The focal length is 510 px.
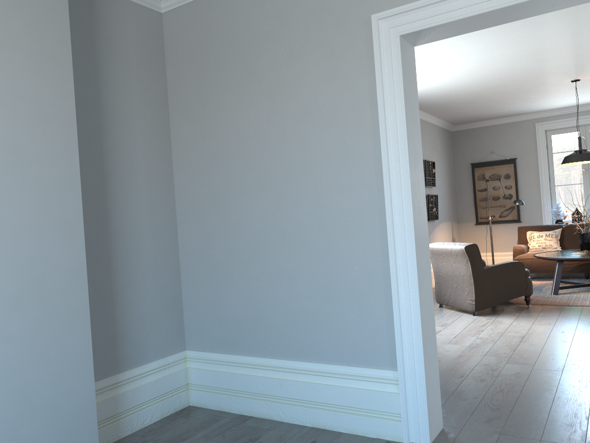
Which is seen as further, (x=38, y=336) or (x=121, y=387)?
(x=121, y=387)

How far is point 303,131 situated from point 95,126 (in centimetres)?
121

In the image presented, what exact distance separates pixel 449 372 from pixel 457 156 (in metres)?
6.58

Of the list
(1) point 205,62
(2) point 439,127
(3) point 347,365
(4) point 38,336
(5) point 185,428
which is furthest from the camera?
(2) point 439,127

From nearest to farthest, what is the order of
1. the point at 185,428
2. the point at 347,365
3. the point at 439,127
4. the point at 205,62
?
the point at 347,365, the point at 185,428, the point at 205,62, the point at 439,127

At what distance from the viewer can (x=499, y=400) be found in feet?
10.1

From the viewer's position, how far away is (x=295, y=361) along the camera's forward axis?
299 centimetres

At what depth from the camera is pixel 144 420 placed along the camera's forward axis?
10.1 feet

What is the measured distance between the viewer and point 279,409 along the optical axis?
3.02 meters

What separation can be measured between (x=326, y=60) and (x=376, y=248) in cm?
107

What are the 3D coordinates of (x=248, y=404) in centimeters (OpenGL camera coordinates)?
(-29, -114, -315)

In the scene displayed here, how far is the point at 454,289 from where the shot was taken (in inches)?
232

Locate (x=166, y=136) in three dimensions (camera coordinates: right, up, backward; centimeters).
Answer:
(-87, 55, -345)

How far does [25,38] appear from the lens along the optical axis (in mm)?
2363

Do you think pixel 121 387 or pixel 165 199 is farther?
pixel 165 199

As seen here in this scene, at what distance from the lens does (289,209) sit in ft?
9.80

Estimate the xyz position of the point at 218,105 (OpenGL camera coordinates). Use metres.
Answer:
(-0.49, 0.72, -3.25)

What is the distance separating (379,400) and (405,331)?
1.32 feet

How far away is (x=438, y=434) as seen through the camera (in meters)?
2.68

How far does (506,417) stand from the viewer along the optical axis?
2836mm

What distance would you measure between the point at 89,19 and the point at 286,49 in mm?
1172

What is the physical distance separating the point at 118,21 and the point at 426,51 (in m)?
3.04
